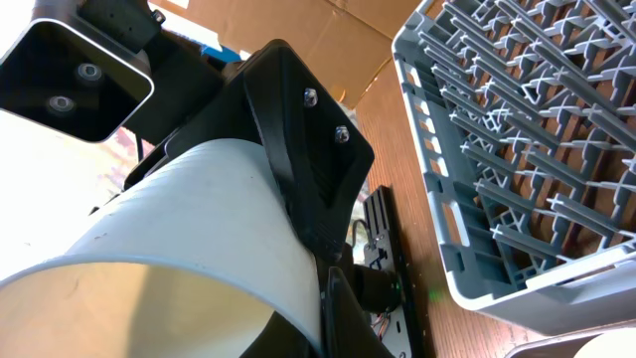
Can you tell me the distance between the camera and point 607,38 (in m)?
0.332

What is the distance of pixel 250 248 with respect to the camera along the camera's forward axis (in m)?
0.069

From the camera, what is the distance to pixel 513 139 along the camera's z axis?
389 millimetres

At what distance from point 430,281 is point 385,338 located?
0.346 ft

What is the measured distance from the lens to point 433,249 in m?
0.460

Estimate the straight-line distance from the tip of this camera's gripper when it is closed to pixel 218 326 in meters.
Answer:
0.043

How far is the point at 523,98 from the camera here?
14.33 inches

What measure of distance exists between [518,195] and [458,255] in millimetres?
94

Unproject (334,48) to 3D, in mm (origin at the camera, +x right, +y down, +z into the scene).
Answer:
(46, -311, 775)

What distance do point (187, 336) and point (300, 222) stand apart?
6.3cm

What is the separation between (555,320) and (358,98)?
2.256ft

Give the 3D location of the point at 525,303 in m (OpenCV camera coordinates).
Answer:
(0.165, 0.099, 0.251)

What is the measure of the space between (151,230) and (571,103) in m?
0.420

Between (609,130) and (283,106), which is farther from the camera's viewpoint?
(609,130)

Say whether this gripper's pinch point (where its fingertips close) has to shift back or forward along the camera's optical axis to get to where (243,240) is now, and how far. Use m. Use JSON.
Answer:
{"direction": "back", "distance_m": 0.024}

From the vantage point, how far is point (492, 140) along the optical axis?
0.407 meters

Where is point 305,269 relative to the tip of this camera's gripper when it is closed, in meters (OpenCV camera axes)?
(-0.002, -0.012, -0.015)

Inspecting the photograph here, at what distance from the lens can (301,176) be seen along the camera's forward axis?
0.097 metres

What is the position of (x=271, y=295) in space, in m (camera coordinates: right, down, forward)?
(-0.008, 0.023, 0.062)

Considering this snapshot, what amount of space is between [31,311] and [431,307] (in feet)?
1.457

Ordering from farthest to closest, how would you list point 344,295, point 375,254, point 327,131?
point 375,254, point 327,131, point 344,295

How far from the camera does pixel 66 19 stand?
10.4cm

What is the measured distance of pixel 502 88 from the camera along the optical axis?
35.3 cm

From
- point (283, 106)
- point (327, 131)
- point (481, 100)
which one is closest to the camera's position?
point (283, 106)

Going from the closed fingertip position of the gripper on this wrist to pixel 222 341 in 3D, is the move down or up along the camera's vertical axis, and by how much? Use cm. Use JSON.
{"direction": "down", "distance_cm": 2.3}

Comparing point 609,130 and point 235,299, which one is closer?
point 235,299

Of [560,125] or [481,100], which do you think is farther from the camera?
[481,100]
